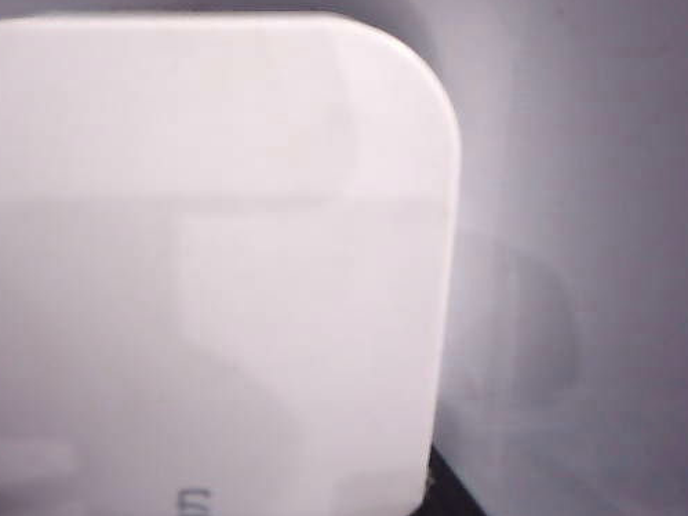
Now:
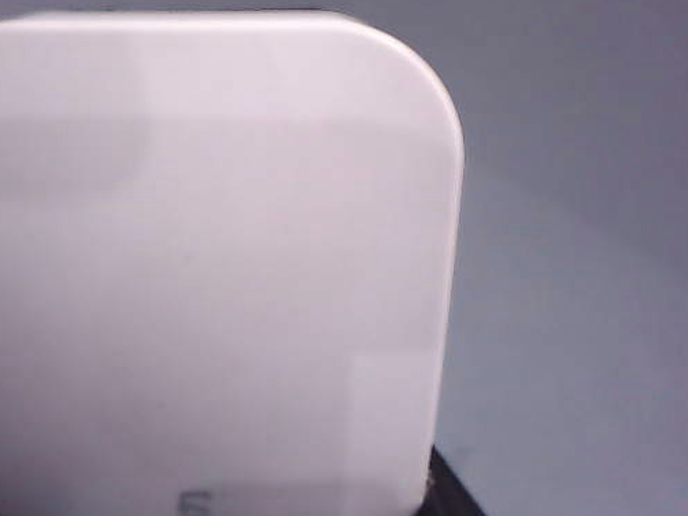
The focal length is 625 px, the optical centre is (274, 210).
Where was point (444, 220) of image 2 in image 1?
moved
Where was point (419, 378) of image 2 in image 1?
moved
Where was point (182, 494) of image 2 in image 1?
moved
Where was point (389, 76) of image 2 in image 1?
moved
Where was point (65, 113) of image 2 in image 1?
moved
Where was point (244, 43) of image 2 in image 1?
moved
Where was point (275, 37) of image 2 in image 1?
moved
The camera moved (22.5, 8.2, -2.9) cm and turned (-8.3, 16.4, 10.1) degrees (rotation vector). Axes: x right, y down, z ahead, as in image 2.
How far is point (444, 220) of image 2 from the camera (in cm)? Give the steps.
Match in image 1: it moved, so can't triangulate
Depth by eye ≈ 7.7 cm
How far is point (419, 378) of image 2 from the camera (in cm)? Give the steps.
Match in image 1: it moved, so can't triangulate
Depth by eye ≈ 8.4 cm
